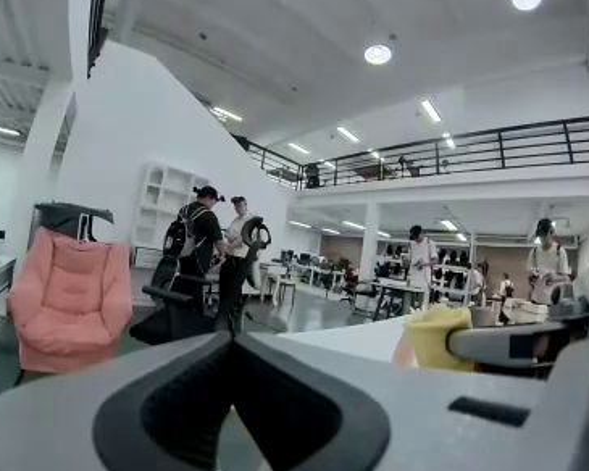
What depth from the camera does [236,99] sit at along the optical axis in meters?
7.575

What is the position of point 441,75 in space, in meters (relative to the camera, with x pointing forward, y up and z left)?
(5.363, 3.988, -4.049)

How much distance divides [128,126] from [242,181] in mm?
2167

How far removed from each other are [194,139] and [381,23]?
5.059m

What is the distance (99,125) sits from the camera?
2349mm

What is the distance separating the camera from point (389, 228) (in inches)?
270.43

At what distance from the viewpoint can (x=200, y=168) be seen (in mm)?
3576

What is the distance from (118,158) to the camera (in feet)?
8.511

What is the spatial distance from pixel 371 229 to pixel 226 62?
6.274 meters

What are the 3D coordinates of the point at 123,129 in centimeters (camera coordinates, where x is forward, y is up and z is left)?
(261.0, 148.8, 232.9)

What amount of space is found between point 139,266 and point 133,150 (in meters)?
1.681

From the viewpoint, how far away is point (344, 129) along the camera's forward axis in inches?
323.54

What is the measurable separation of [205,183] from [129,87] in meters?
1.910

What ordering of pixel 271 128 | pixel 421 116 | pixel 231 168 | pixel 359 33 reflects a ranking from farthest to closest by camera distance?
1. pixel 271 128
2. pixel 421 116
3. pixel 359 33
4. pixel 231 168

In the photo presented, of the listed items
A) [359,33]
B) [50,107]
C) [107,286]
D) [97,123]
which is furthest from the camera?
[359,33]

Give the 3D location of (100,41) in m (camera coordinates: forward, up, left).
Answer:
(2.191, 2.983, 2.751)

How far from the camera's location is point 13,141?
2.346 m

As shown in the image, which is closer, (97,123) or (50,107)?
(50,107)

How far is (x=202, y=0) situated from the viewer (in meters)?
3.870

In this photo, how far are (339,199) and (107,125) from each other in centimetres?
545.4

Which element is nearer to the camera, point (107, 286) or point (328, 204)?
point (107, 286)

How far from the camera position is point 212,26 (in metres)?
4.691

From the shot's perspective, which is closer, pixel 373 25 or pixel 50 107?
pixel 50 107
